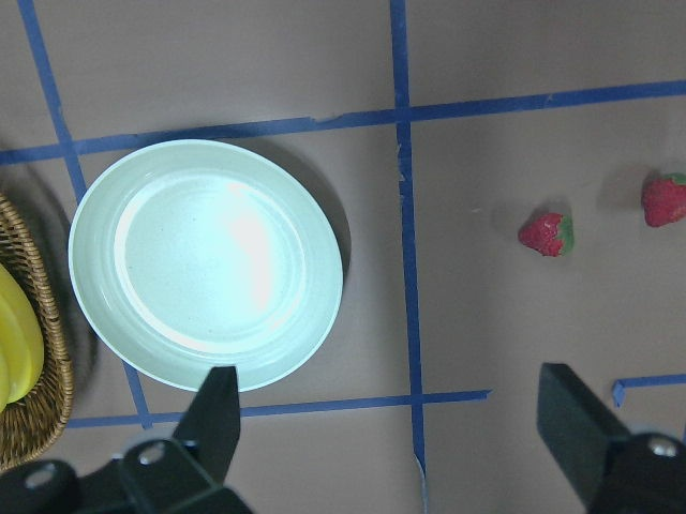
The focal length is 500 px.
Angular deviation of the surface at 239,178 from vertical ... 70 degrees
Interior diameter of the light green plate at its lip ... 18.6 centimeters
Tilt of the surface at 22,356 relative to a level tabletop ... 49 degrees
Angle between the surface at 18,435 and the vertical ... 50 degrees
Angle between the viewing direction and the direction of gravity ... 21 degrees
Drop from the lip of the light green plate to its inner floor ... 2.1 centimeters
